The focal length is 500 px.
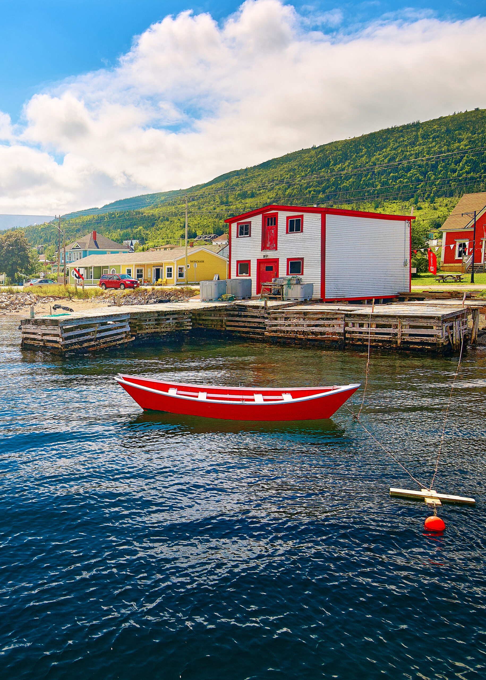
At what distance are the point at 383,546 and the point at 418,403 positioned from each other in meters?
9.35

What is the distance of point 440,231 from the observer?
64.7 metres

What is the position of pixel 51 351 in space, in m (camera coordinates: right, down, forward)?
(-10.33, 0.64, 27.12)

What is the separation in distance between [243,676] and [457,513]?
5287 millimetres

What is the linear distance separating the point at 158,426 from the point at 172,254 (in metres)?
54.1

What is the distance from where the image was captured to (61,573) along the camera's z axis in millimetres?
7211

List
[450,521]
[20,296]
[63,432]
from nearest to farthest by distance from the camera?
[450,521] → [63,432] → [20,296]

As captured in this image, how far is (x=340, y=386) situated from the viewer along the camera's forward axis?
665 inches

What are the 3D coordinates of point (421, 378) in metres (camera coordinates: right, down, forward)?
(7.28, 1.55, 20.47)

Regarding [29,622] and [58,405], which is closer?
[29,622]

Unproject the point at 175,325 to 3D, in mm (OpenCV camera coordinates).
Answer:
(-4634, -974, 34406)

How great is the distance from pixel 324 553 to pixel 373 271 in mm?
35139

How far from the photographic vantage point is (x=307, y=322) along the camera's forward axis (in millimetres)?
30219

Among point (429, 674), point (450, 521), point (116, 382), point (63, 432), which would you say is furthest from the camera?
point (116, 382)

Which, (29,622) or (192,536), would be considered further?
(192,536)

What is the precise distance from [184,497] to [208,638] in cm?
377

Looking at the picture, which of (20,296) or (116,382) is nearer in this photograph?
(116,382)

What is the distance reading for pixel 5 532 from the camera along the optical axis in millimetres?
8391

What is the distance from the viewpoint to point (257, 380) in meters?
19.6

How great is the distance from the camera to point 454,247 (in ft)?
205

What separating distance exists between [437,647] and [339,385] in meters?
13.4

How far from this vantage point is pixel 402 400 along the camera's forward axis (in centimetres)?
1697

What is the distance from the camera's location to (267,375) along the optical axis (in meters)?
20.6
